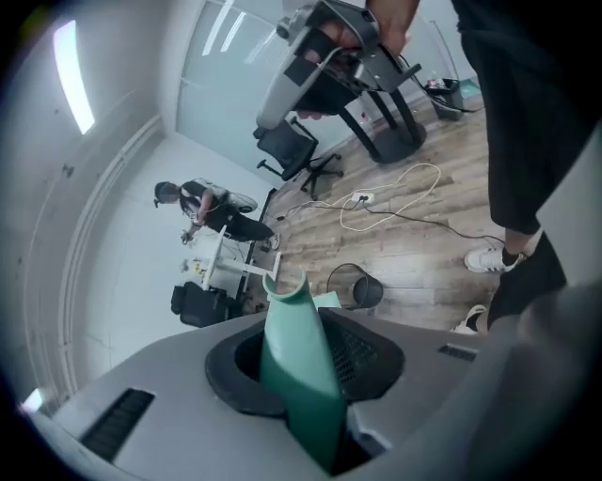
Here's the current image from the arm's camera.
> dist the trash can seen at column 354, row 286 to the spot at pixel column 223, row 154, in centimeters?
292
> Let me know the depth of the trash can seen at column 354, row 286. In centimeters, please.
85
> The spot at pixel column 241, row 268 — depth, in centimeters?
134
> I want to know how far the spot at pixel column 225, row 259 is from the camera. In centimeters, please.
125
